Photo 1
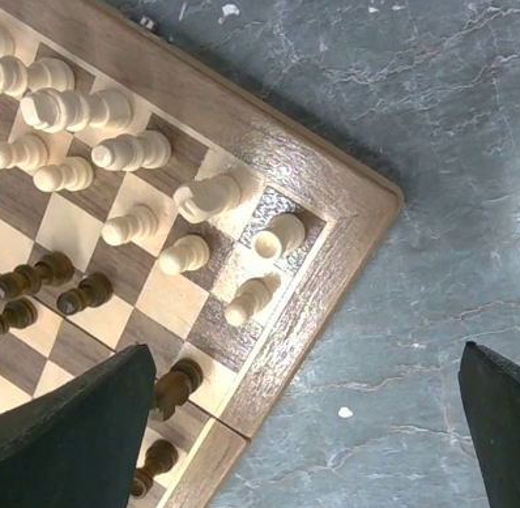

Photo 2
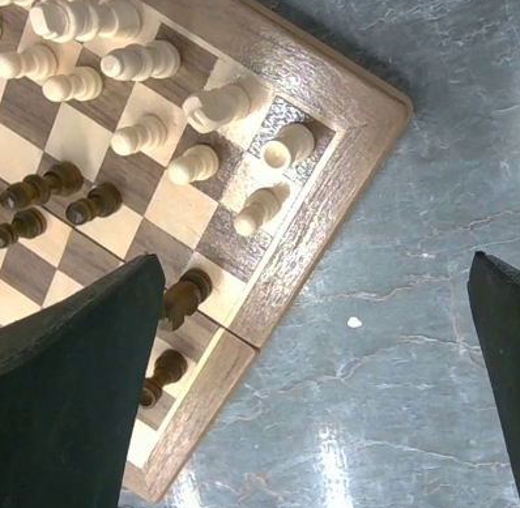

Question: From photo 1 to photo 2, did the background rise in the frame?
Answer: Yes.

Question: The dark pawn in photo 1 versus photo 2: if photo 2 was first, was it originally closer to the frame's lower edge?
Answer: No.

